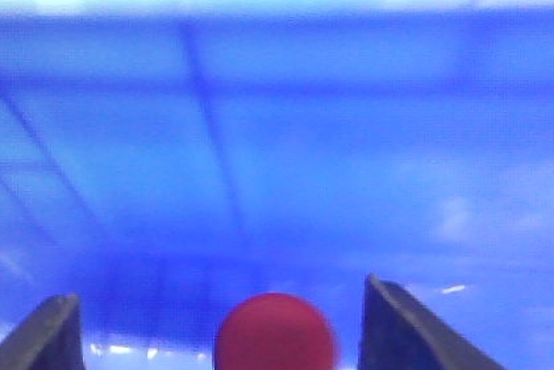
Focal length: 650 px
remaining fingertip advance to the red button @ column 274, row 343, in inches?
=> Something like 2.9 in.
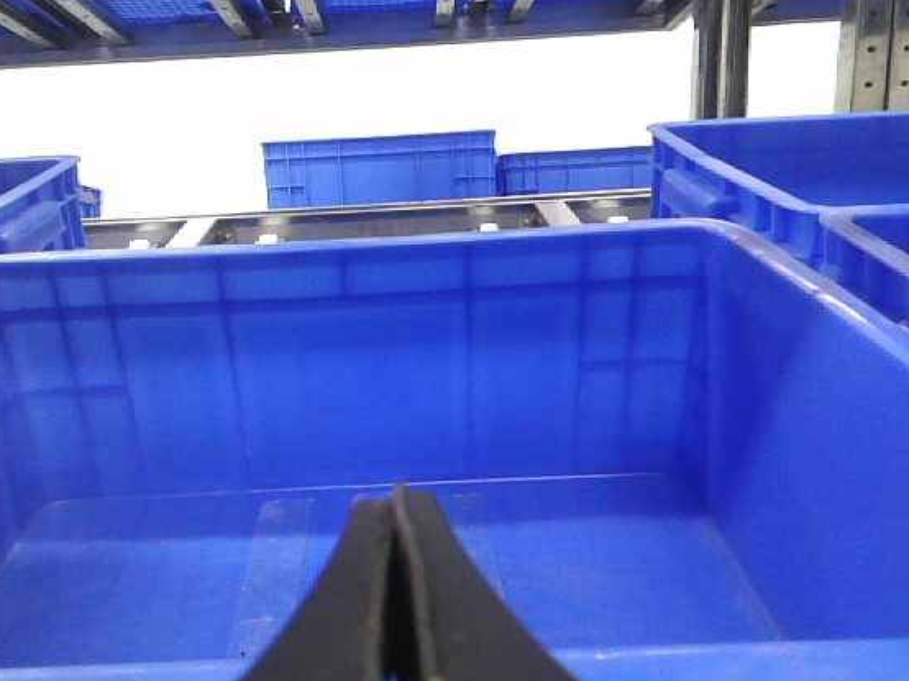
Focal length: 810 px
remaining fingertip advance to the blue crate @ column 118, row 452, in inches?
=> Something like 13.5 in.
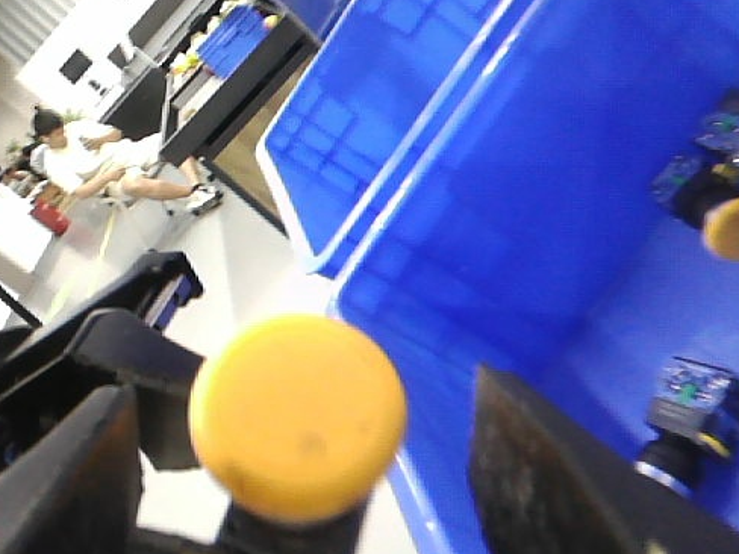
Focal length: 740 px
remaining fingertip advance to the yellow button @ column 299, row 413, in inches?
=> Something like 0.5 in.
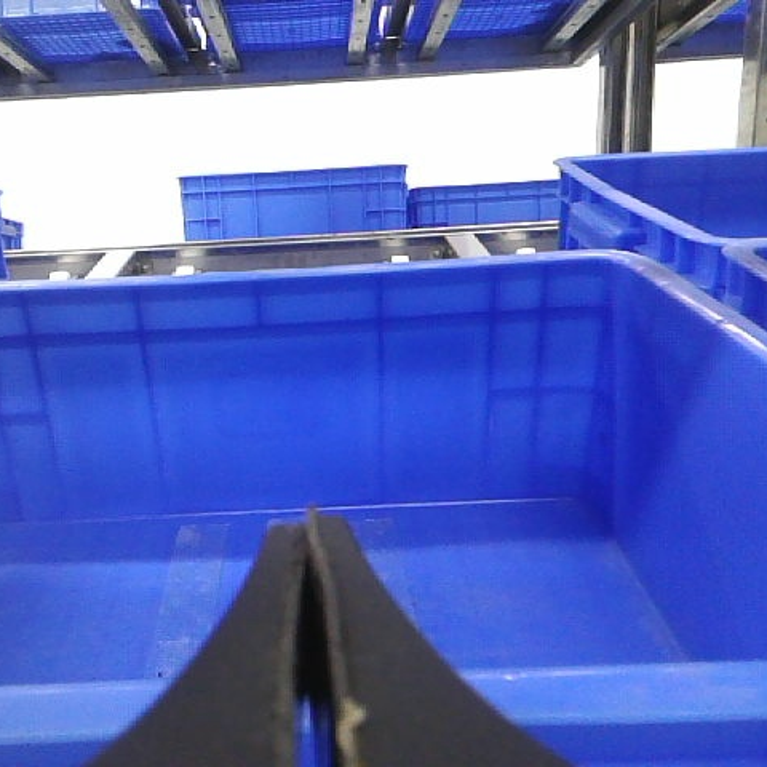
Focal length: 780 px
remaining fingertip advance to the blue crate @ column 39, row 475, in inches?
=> Something like 13.5 in.
